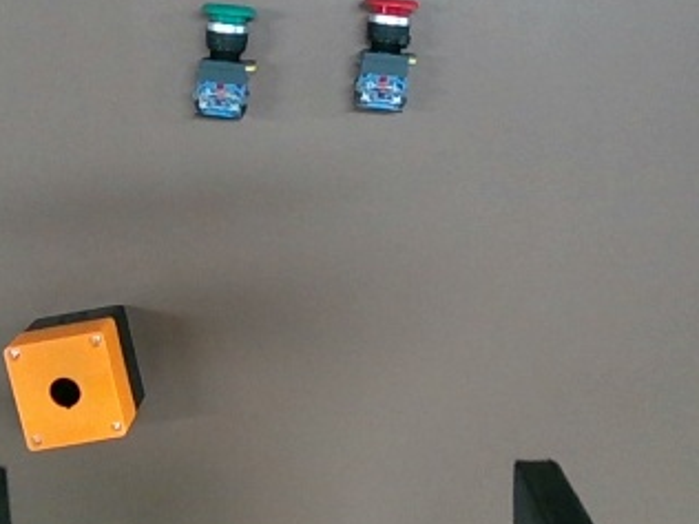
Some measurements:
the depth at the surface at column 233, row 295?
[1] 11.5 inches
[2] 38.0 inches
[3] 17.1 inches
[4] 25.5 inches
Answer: [4]
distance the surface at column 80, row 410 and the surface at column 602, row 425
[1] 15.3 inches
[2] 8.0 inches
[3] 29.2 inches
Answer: [1]
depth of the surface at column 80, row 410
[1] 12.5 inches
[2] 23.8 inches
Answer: [2]
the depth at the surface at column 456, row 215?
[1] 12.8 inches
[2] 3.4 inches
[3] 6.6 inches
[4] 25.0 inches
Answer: [4]
